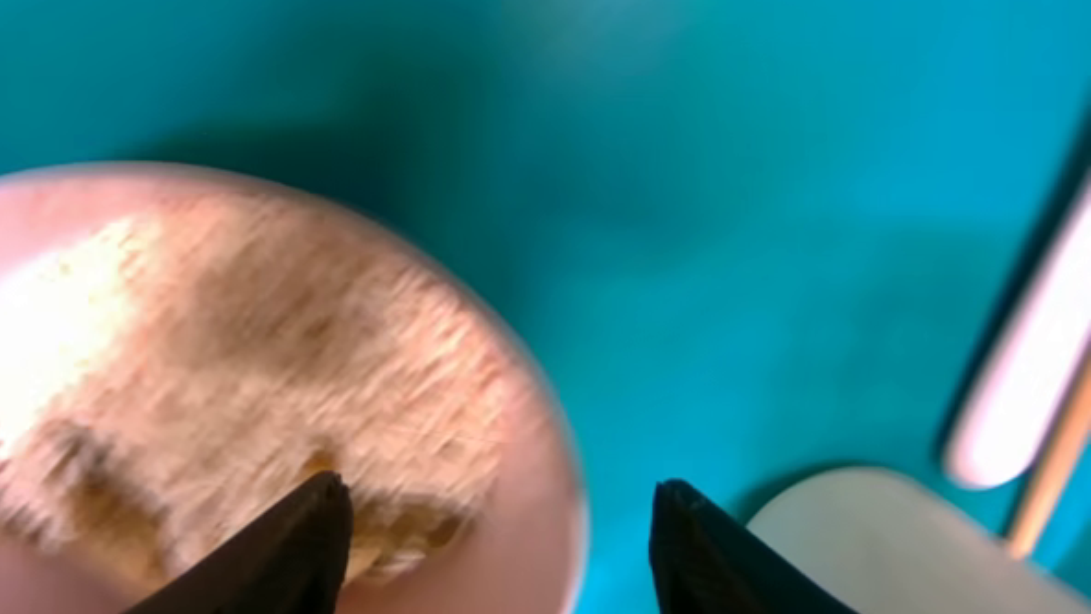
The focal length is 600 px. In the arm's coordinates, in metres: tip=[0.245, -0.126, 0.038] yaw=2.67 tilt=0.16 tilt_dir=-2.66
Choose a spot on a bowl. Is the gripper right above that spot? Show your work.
Bowl: at (548, 445)
Spot straight below the gripper: (484, 406)
Gap right in the picture ≈ 0.012 m
Gap up in the picture ≈ -0.008 m
Picture right, in the arm's axes = (cos(yaw), sin(yaw)) = (cos(2.67), sin(2.67)) = (-0.891, 0.454)
Picture up, in the arm's axes = (-sin(yaw), cos(yaw)) = (-0.454, -0.891)
Move = gap right × picture right + gap up × picture up = 0.012 × (-0.891, 0.454) + (-0.008) × (-0.454, -0.891) = (-0.007, 0.013) m
Goal = tip + move = (0.245, -0.126) + (-0.007, 0.013) = (0.238, -0.113) m
Length of the move = √((-0.007)² + 0.013²) = 0.015 m
Lined up (within 0.02 m)? 0.015 < 0.02, so yes
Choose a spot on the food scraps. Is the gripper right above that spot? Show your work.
Food scraps: at (246, 353)
Spot straight below the gripper: (484, 406)
Gap right in the picture ≈ -0.046 m
Gap up in the picture ≈ 0.015 m
Picture right, in the arm's axes = (cos(yaw), sin(yaw)) = (cos(2.67), sin(2.67)) = (-0.891, 0.454)
Picture up, in the arm's axes = (-sin(yaw), cos(yaw)) = (-0.454, -0.891)
Move = gap right × picture right + gap up × picture up = -0.046 × (-0.891, 0.454) + 0.015 × (-0.454, -0.891) = (0.034, -0.034) m
Goal = tip + move = (0.245, -0.126) + (0.034, -0.034) = (0.279, -0.160) m
Length of the move = √(0.034² + (-0.034)²) = 0.048 m
Lined up (within 0.02 m)? 0.048 ≥ 0.02, so no
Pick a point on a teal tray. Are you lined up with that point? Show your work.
Teal tray: at (704, 179)
Spot straight below the gripper: (484, 406)
Gap right in the picture ≈ 0.047 m
Gap up in the picture ≈ 0.045 m
Picture right, in the arm's axes = (cos(yaw), sin(yaw)) = (cos(2.67), sin(2.67)) = (-0.891, 0.454)
Picture up, in the arm's axes = (-sin(yaw), cos(yaw)) = (-0.454, -0.891)
Move = gap right × picture right + gap up × picture up = 0.047 × (-0.891, 0.454) + 0.045 × (-0.454, -0.891) = (-0.062, -0.019) m
Goal = tip + move = (0.245, -0.126) + (-0.062, -0.019) = (0.183, -0.145) m
Length of the move = √((-0.062)² + (-0.019)²) = 0.065 m
Lined up (within 0.02 m)? 0.065 ≥ 0.02, so no
